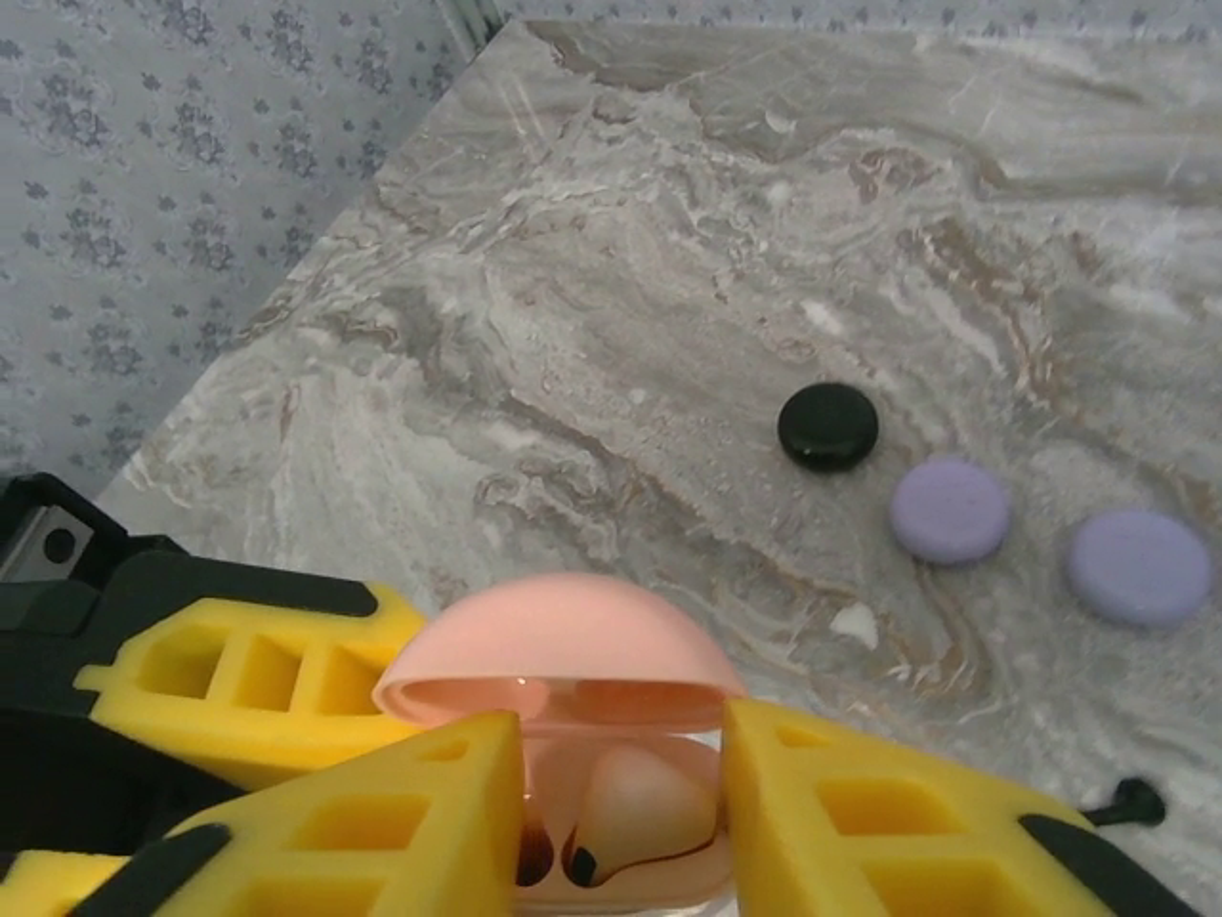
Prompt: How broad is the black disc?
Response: 48 millimetres

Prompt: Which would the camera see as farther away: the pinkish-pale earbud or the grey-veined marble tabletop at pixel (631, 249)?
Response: the grey-veined marble tabletop

